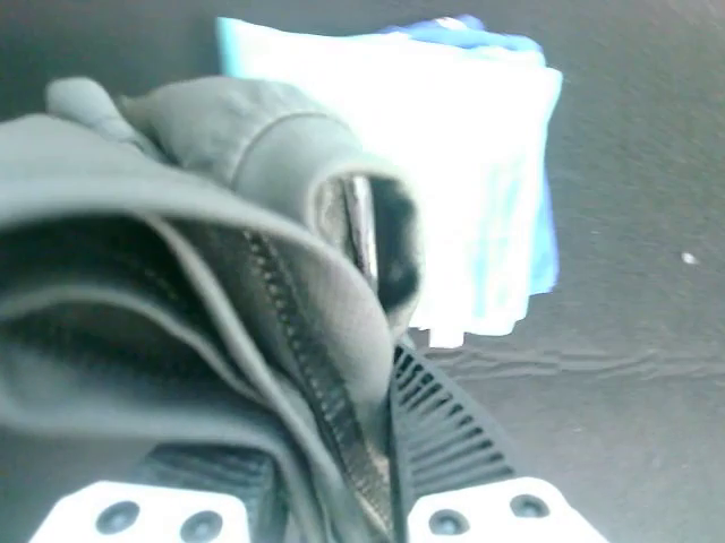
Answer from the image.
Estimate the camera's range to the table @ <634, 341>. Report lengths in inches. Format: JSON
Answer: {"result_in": 12.9}
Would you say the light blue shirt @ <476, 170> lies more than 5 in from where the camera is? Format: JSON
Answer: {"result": true}
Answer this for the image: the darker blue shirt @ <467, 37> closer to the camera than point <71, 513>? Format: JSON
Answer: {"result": false}
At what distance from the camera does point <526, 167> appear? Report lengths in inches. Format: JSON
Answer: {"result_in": 11.6}
